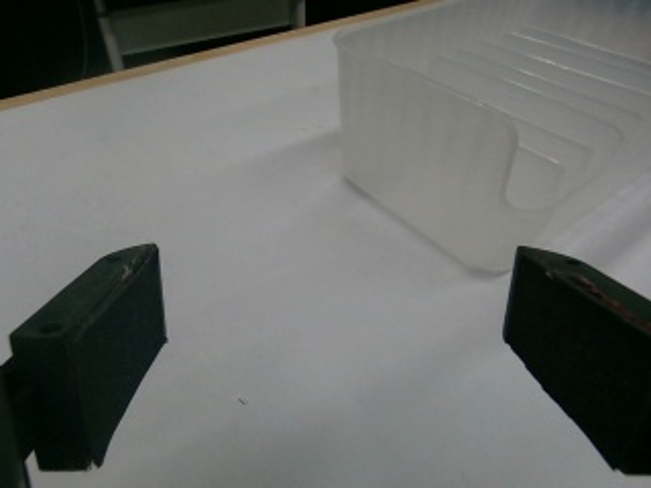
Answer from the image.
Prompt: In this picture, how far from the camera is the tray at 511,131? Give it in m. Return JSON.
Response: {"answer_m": 0.186}

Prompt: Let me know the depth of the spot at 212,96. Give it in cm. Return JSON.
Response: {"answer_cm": 39.5}

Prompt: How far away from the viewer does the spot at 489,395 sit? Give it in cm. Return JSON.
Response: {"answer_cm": 19.4}

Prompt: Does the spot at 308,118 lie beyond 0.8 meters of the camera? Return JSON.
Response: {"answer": false}

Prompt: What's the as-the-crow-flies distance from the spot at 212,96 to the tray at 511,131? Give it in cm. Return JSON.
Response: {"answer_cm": 28.9}

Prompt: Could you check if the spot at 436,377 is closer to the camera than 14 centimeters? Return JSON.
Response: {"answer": false}

